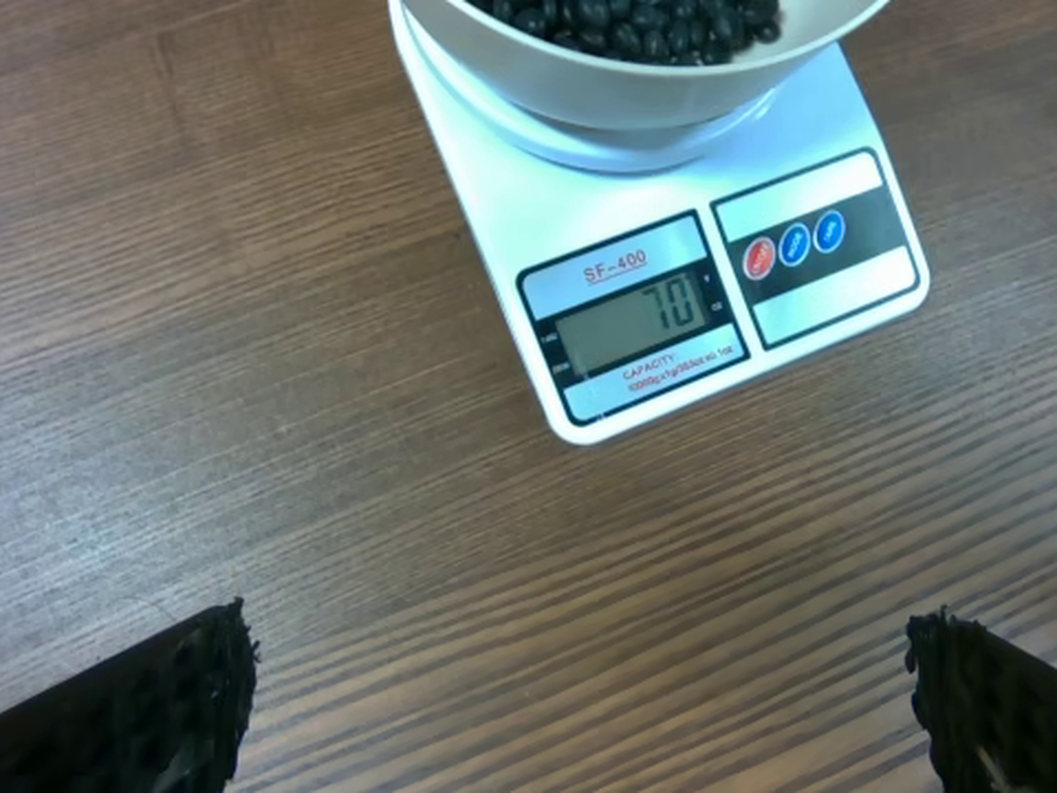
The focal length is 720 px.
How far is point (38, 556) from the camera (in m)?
0.227
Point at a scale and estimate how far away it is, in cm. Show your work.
Pixel: (703, 250)
Opposite edges: (472, 230), (853, 79)
Size in the image = √((853 - 472)² + (230 - 79)²) = 410 px
True size ≈ 15.0 cm
Distance from the camera = focal length · true size / size in the image = 720 · 15.0 / 410 = 26.3 cm
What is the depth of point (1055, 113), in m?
0.298
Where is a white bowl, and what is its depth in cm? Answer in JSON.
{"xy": [606, 95], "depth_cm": 17.7}
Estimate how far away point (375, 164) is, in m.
0.256
